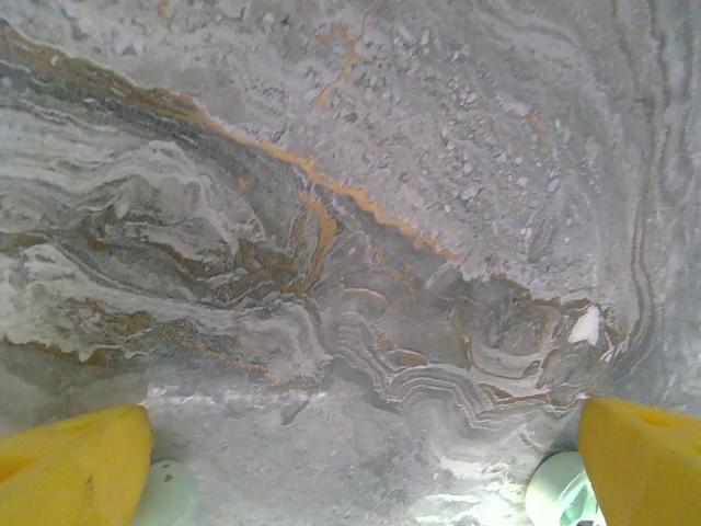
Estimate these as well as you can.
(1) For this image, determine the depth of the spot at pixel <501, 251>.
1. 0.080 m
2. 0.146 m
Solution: 2
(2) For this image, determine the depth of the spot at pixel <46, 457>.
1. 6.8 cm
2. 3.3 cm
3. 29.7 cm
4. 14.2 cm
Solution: 1
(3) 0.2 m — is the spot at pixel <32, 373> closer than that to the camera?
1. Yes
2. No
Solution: 1
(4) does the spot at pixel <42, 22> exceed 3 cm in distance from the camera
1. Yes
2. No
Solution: 1
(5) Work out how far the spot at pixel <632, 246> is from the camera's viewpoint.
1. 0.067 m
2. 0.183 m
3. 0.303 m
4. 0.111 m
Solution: 2
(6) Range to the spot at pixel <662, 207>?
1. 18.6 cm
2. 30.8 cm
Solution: 1
